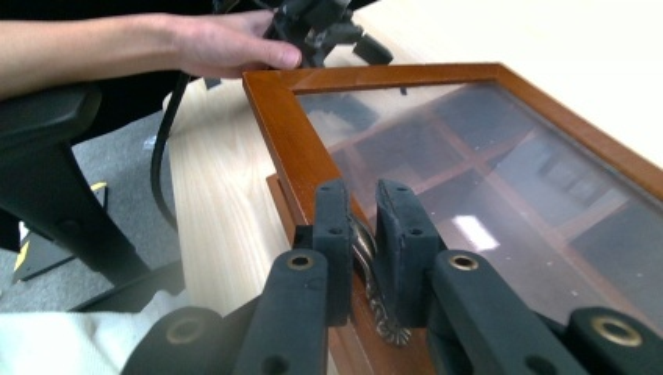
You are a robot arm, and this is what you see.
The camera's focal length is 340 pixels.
Please verify whether the lens is less than 200 centimetres from the spot at [138, 113]. True or false? -> true
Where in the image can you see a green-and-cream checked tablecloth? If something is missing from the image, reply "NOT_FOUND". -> NOT_FOUND
Find the depth of the metal latch. No need to be exact. If something is missing from the image, reply "NOT_FOUND". -> Roughly 10 centimetres.
